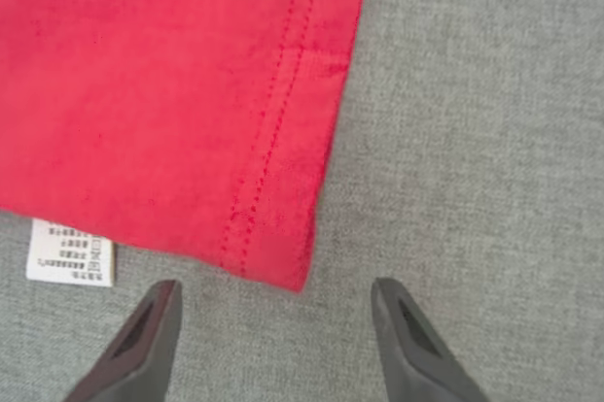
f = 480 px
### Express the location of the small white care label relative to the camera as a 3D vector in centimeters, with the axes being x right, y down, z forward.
-5.7, 0.4, 12.2

